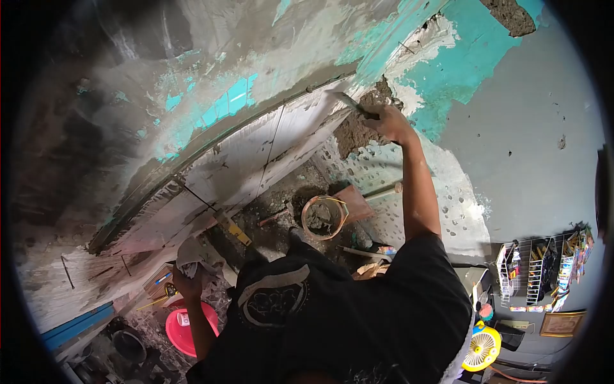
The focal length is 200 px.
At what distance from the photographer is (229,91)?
231 millimetres

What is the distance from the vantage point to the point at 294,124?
1.724ft

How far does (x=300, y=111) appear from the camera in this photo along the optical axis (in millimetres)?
468

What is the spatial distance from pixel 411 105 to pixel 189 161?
0.737 metres

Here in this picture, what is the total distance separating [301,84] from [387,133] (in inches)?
7.83

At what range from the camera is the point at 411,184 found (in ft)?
1.176

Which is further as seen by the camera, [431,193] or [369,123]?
[369,123]

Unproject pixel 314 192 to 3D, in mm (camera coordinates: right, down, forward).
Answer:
(50, -18, 1505)

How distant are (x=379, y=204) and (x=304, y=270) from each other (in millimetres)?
986

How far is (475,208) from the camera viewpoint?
0.626 m

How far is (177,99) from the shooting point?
0.167 meters

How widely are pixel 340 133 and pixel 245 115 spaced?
2.745 ft

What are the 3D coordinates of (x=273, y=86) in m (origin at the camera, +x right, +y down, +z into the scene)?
(-0.059, -0.183, 0.296)

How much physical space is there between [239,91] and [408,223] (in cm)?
40.3

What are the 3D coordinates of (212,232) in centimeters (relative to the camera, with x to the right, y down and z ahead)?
(-63.1, 24.9, 117.3)

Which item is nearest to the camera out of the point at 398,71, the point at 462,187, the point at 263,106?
the point at 263,106

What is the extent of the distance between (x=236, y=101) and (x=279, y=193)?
117.1cm

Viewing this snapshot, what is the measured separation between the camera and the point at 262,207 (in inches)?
53.80

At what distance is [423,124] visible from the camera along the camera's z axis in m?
0.633

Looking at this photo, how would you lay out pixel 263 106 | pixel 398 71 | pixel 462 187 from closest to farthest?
pixel 263 106, pixel 398 71, pixel 462 187

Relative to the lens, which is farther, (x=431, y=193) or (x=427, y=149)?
(x=427, y=149)

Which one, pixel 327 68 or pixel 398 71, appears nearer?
pixel 327 68

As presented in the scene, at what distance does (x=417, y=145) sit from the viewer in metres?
0.333
